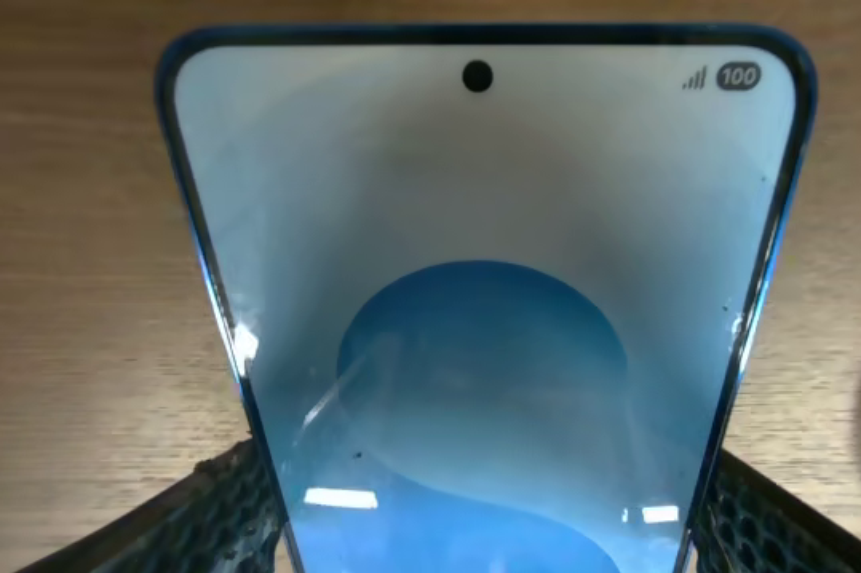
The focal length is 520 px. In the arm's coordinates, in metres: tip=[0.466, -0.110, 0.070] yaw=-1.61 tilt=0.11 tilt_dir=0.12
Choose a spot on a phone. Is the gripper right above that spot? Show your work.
Phone: pixel (480, 240)
Going straight down, the gripper lands at: (490, 471)
Gap right in the picture: about -0.001 m
Gap up in the picture: about 0.046 m
Picture right, in the arm's axes = (cos(yaw), sin(yaw)) = (cos(-1.61), sin(-1.61)) = (-0.039, -0.999)
Picture up, in the arm's axes = (-sin(yaw), cos(yaw)) = (0.999, -0.039)
Move = gap right * picture right + gap up * picture up = -0.001 * (-0.039, -0.999) + 0.046 * (0.999, -0.039) = (0.046, -0.001) m
New position = tip + move = (0.466, -0.110) + (0.046, -0.001) = (0.512, -0.111) m
Length of the move = sqrt(0.046^2 + (-0.001)^2) = 0.046 m
Lined up (within 0.02 m)? 0.046 >= 0.02, so no
